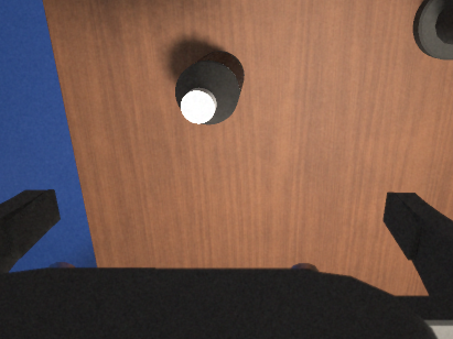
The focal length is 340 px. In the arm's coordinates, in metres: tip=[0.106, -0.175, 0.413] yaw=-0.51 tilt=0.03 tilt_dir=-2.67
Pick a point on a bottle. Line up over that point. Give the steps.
Bottle: at (212, 83)
Going straight down, the gripper lands at: (253, 59)
Offset right in the image ~ -0.035 m
Offset up in the image ~ -0.005 m
Image right, in the arm's axes = (cos(yaw), sin(yaw)) = (cos(-0.51), sin(-0.51)) = (0.873, -0.488)
Image up, in the arm's axes = (-sin(yaw), cos(yaw)) = (0.488, 0.873)
Move = offset right * image right + offset up * image up = -0.035 * (0.873, -0.488) + (-0.005) * (0.488, 0.873) = (-0.033, 0.013) m
New position = tip + move = (0.106, -0.175) + (-0.033, 0.013) = (0.073, -0.162) m
Length of the move = sqrt((-0.033)**2 + 0.013**2) = 0.035 m
Lined up to begin with (within 0.02 m)? 0.035 >= 0.02, so no
